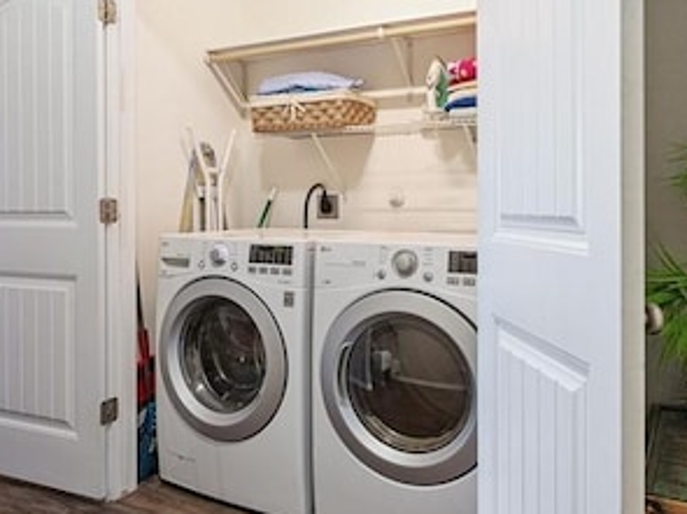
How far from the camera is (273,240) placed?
2.15 metres

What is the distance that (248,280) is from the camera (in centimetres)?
216

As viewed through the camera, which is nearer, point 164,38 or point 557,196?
point 557,196

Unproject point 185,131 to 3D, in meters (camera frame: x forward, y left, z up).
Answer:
(2.83, 0.72, 0.57)

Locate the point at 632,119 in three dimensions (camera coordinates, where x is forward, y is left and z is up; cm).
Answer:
(91, -40, 19)

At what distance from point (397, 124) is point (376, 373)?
4.03 ft

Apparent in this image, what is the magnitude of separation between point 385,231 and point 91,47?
4.54ft

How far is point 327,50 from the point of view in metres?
2.97

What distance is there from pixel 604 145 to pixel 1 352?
2374 millimetres

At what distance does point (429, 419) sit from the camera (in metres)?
1.96

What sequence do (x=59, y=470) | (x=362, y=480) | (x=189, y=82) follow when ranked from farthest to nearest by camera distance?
(x=189, y=82) → (x=59, y=470) → (x=362, y=480)

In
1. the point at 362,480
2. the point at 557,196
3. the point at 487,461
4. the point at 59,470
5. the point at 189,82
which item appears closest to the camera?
the point at 557,196

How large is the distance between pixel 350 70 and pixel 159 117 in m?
0.89

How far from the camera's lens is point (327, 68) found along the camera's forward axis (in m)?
2.98

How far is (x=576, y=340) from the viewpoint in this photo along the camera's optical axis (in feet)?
3.39

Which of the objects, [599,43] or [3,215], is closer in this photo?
[599,43]

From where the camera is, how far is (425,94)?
274 cm

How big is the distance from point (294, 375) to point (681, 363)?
1.10 metres

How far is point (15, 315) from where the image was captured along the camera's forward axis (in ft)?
7.99

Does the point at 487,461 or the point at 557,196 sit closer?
the point at 557,196

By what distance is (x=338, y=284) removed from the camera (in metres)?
2.02

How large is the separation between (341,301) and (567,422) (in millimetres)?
997

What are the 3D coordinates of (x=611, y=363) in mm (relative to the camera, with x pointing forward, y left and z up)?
(933, -373, -148)
